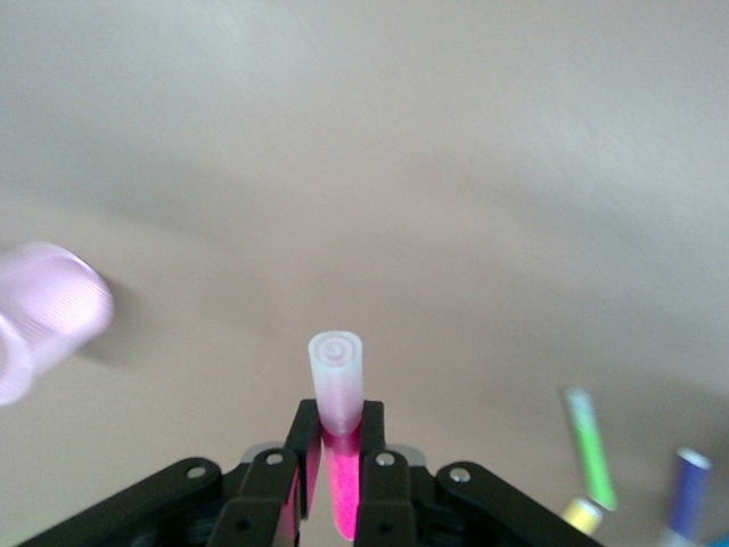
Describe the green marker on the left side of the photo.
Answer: The green marker is on the right.
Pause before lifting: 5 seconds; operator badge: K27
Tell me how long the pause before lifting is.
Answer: The pause before lifting is 5 seconds.
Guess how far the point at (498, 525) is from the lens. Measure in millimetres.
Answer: 93 mm.
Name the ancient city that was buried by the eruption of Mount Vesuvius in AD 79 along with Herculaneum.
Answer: Pompeii was buried along with Herculaneum.
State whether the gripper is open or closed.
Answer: The gripper is closed around a pink marker.
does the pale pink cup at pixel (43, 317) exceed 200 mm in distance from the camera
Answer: Yes
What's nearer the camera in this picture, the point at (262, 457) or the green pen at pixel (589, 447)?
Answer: the point at (262, 457)
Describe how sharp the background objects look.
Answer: Soft and blurry
